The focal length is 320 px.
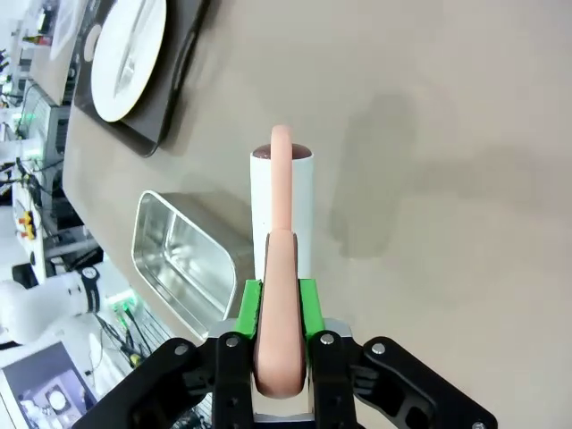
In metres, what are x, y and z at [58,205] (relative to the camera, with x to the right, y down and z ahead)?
(-1.354, -0.090, 1.582)

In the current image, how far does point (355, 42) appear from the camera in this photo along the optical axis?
0.870 feet

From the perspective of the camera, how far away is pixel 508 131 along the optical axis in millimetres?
207

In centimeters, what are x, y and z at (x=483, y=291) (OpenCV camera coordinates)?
(16.4, 6.0, 23.4)

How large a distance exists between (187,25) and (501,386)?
22.16 inches

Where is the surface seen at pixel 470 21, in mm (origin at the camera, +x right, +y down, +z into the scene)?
(153, -166, 205)

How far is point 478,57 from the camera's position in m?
0.208

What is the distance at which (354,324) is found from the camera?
306mm

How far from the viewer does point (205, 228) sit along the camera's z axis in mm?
338

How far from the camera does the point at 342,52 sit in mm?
273

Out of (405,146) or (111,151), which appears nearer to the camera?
(405,146)

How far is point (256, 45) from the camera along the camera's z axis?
324 mm

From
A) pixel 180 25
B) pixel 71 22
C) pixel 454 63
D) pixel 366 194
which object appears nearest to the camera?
pixel 454 63

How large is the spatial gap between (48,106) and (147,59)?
135.7cm

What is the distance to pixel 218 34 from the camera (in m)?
0.353

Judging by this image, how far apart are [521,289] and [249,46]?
1.195 feet

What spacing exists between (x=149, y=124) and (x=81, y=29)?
3.822ft

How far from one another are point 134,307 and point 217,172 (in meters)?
0.602

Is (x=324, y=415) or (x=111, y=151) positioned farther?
(x=111, y=151)

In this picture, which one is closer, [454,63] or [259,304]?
[259,304]

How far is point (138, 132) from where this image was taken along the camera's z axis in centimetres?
46.3

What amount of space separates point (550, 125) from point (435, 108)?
0.099 meters

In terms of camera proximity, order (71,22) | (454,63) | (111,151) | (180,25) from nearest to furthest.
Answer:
(454,63) → (180,25) → (111,151) → (71,22)
